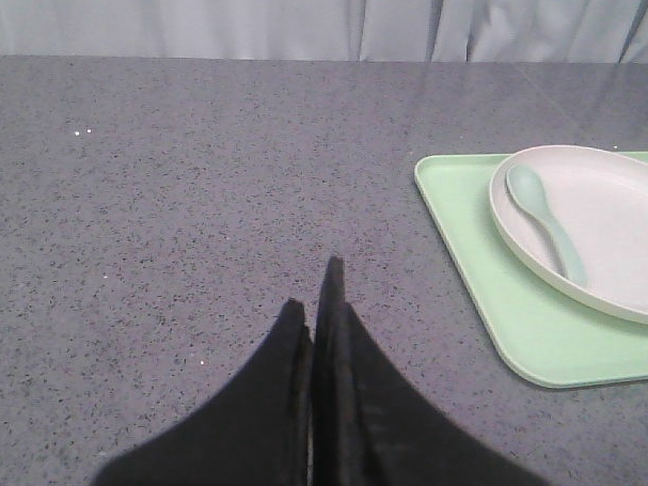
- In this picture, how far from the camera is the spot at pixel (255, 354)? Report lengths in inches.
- Approx. 3.8 in
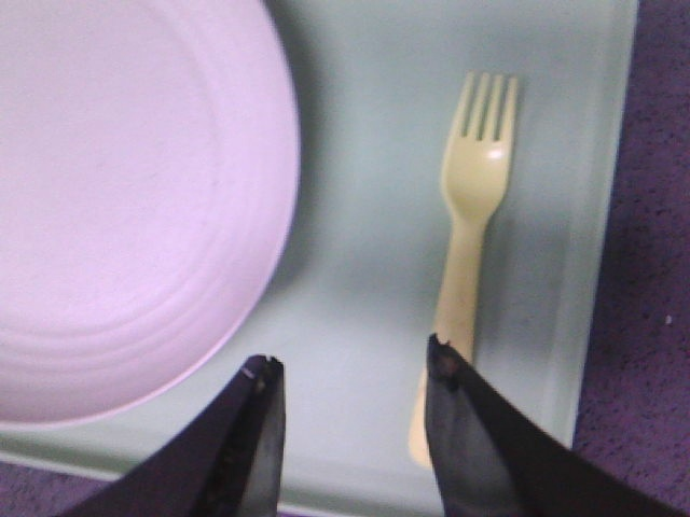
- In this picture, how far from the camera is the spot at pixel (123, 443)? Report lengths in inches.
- Approx. 9.1 in
